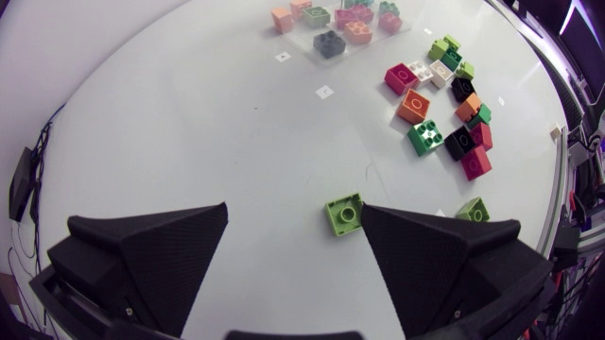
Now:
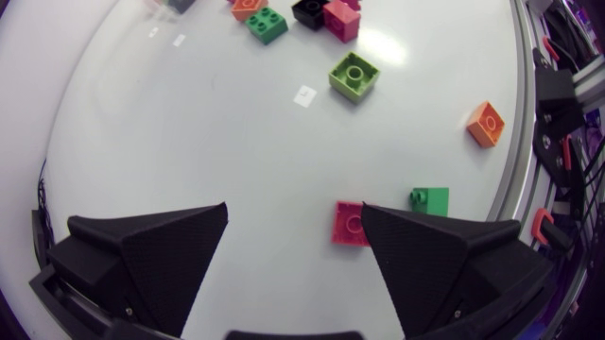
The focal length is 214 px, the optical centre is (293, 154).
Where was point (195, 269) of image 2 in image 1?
on the gripper
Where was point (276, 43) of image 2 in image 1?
[427, 158]
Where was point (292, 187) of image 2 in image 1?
hidden
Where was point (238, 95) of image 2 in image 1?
[390, 197]
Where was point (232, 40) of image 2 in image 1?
[389, 131]
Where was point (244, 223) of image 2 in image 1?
[362, 313]
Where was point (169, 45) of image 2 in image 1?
[310, 90]
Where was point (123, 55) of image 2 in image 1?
[229, 57]
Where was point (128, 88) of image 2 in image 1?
[235, 107]
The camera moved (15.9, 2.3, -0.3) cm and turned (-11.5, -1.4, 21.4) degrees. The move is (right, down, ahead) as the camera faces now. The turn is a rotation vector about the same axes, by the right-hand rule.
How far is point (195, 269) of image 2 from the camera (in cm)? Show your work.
Match in image 1: it moves with the camera, so can't triangulate
Estimated depth ~ 6.8 cm
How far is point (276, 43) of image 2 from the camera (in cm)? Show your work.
Match in image 1: (427, 158)
Lens distortion: too large to triangulate
Estimated depth ~ 20.1 cm
